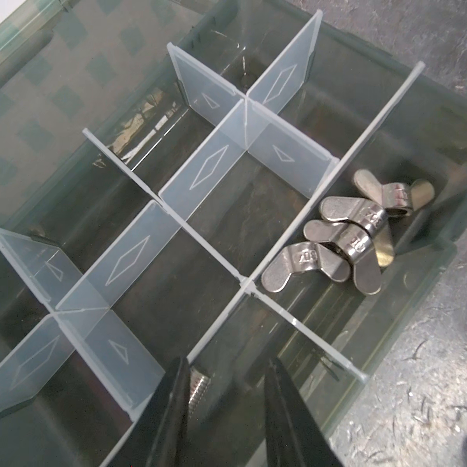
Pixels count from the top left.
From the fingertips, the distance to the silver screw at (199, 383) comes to 78 millimeters.
